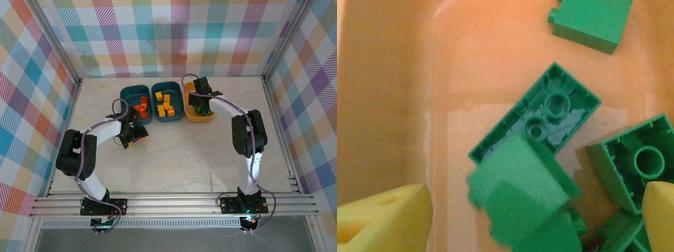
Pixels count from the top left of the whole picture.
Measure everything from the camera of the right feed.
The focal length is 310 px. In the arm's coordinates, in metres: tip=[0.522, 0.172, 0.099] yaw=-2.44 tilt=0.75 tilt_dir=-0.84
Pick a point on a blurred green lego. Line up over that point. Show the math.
Blurred green lego: pixel (520, 195)
Spot straight below the gripper: (539, 193)
Offset right in the picture ≈ -0.007 m
Offset up in the picture ≈ -0.001 m
Picture right, in the arm's axes = (cos(yaw), sin(yaw)) = (cos(-2.44), sin(-2.44)) = (-0.764, -0.645)
Picture up, in the arm's axes = (-sin(yaw), cos(yaw)) = (0.645, -0.764)
Move = offset right * picture right + offset up * picture up = -0.007 * (-0.764, -0.645) + (-0.001) * (0.645, -0.764) = (0.005, 0.005) m
Goal = tip + move = (0.522, 0.172) + (0.005, 0.005) = (0.527, 0.177) m
Distance to move = sqrt(0.005^2 + 0.005^2) = 0.007 m
Lined up already (within 0.02 m)? 0.007 < 0.02, so yes
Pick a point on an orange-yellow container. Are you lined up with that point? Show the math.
Orange-yellow container: pixel (381, 52)
Spot straight below the gripper: (539, 193)
Offset right in the picture ≈ -0.076 m
Offset up in the picture ≈ 0.066 m
Picture right, in the arm's axes = (cos(yaw), sin(yaw)) = (cos(-2.44), sin(-2.44)) = (-0.764, -0.645)
Picture up, in the arm's axes = (-sin(yaw), cos(yaw)) = (0.645, -0.764)
Move = offset right * picture right + offset up * picture up = -0.076 * (-0.764, -0.645) + 0.066 * (0.645, -0.764) = (0.101, -0.001) m
Goal = tip + move = (0.522, 0.172) + (0.101, -0.001) = (0.623, 0.171) m
Distance to move = sqrt(0.101^2 + (-0.001)^2) = 0.101 m
Lined up (within 0.02 m)? 0.101 >= 0.02, so no
